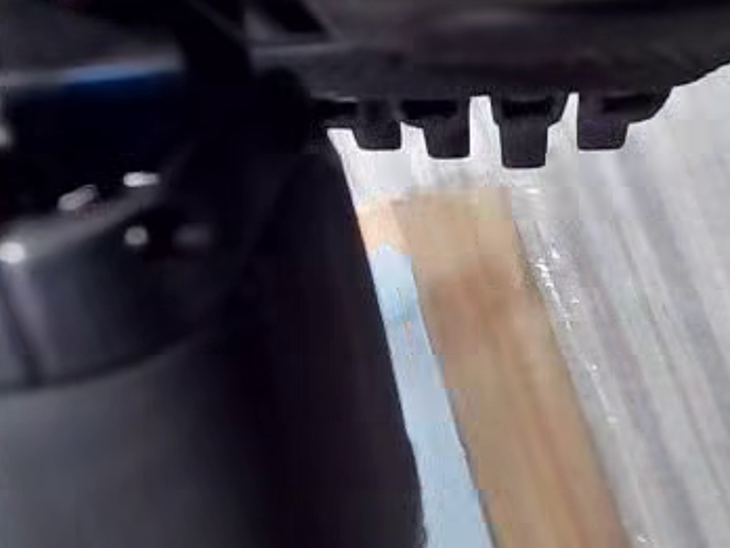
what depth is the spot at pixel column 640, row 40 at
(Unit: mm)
Around 58 millimetres

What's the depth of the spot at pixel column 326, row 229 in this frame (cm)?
Around 6.3 centimetres

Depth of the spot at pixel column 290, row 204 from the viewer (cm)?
Around 5.9 centimetres

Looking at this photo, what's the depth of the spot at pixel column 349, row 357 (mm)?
Around 66 millimetres

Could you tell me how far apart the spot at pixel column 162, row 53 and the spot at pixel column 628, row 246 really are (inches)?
Around 30.8 inches

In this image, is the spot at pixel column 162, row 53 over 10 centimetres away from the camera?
Nope

